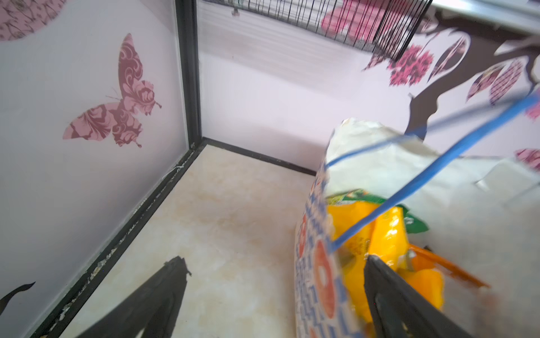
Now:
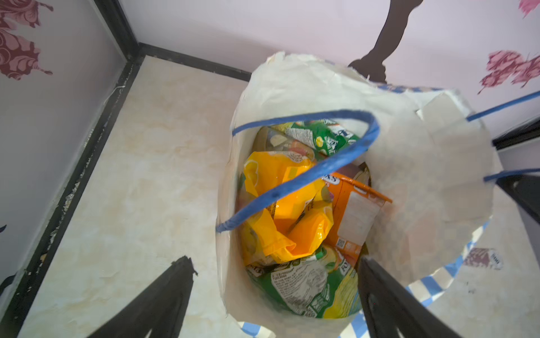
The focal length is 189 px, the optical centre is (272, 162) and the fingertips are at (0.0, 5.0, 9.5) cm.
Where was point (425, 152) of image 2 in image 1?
[506, 225]
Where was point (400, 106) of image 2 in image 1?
[455, 179]
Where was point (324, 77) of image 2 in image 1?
[381, 147]
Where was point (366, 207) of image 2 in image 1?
[459, 292]
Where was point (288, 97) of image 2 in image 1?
[343, 167]
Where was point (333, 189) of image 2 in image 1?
[413, 262]
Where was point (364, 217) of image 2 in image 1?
[462, 307]
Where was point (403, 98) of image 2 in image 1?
[457, 170]
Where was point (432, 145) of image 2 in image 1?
[510, 216]
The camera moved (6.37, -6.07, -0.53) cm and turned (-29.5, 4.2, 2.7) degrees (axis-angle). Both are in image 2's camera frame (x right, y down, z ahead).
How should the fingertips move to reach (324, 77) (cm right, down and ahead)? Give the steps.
In image 1: (381, 147)
Lens distortion: small
Corrected for the turn = (381, 147) rotated by (29.5, -4.2, -2.7) degrees = (380, 31)
Shift in x = 380 − 324 = 56 px
Pixels from centre = 380 − 272 = 108 px
Depth = (focal length × move right − pixels from centre × move ahead) / shift = (189 × 6.37 − 108 × (-0.53)) / 56 = (1203.93 − (-57.24)) / 56 = 1261.17 / 56 = 22.5 cm
Right of the camera ≈ 6.3 cm
Down from the camera ≈ -9.4 cm
From the fingertips = (right, down, depth) − fingertips = (6.3, -9.4, 22.5) − (0.0, 5.0, 9.5) = (6.3, -14.4, 13.0) cm
Between the fingers? no
